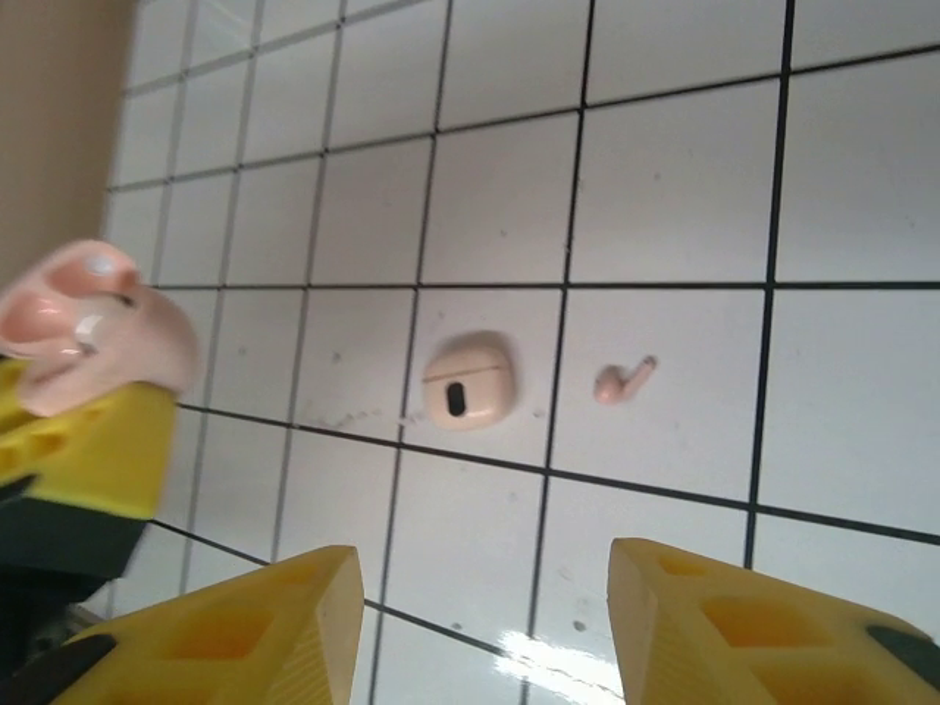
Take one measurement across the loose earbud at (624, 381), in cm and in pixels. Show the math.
True size ≈ 2.9 cm
Endpoints: (593, 390), (652, 374)
Size in pixels = sqrt((652 - 593)^2 + (390 - 374)^2) = 61 px
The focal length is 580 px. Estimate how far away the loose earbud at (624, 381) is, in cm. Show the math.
Depth = focal length * true size / size in pixels = 580 * 2.9 / 61 = 27.6 cm
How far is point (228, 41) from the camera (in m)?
0.503
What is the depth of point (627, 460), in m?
0.287
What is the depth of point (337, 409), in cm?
39.1
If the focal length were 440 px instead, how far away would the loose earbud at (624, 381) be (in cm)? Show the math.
Depth = focal length * true size / size in pixels = 440 * 2.9 / 61 = 20.9 cm
